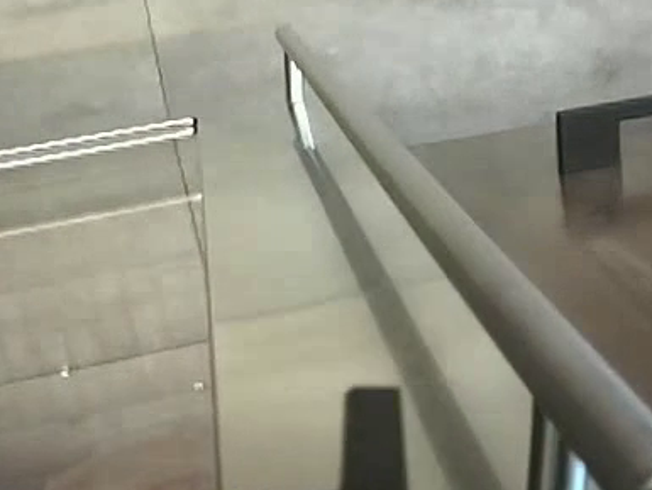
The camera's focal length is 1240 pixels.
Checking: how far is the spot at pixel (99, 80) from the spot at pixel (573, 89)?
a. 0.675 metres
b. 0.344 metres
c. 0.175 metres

b

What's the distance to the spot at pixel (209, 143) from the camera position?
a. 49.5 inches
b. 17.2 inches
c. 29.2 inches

c

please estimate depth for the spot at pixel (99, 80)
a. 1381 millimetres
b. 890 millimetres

b

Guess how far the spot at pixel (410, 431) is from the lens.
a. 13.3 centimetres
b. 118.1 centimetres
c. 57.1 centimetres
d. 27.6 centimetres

d

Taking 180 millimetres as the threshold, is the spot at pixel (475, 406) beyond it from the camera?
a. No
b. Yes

b

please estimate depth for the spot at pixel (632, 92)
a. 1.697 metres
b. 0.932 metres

b

